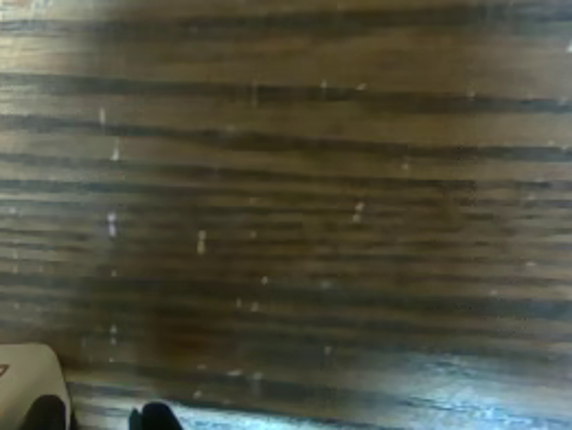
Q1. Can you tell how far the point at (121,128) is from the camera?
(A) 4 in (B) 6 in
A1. A

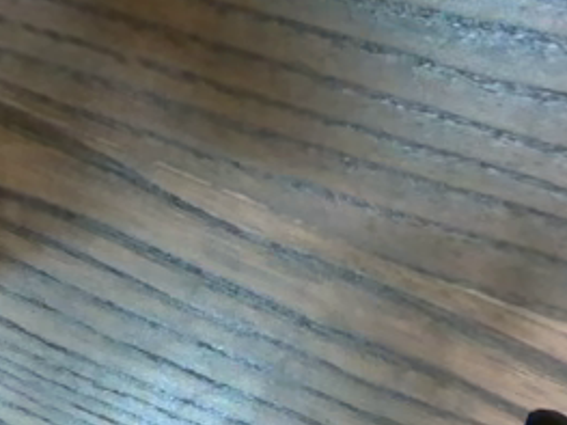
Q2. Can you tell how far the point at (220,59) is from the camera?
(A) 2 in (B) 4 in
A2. B

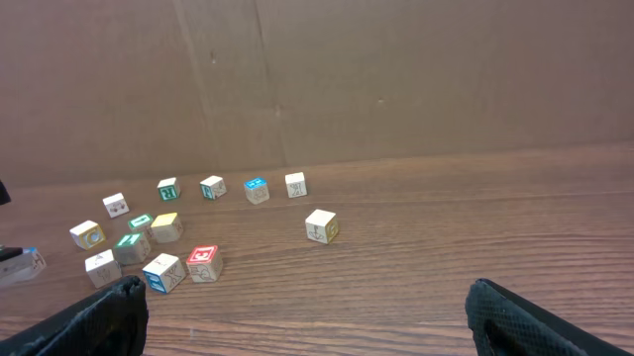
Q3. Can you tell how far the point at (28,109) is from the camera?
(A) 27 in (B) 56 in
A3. A

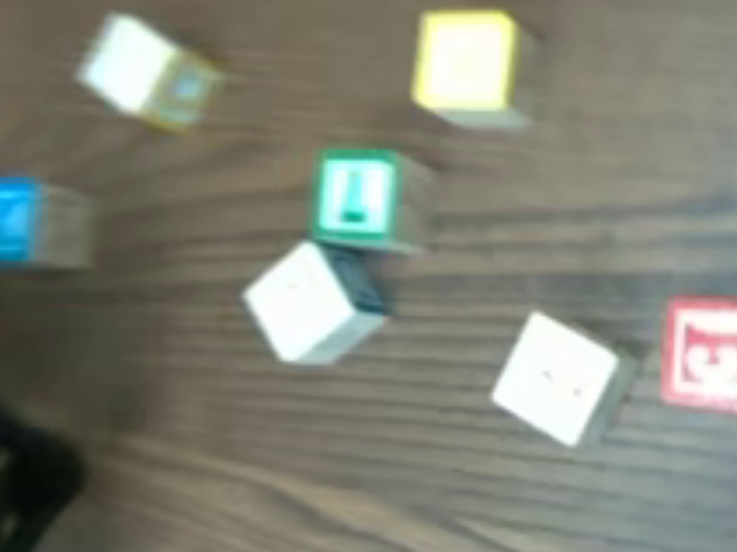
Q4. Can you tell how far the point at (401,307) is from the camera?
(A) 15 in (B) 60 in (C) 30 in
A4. A

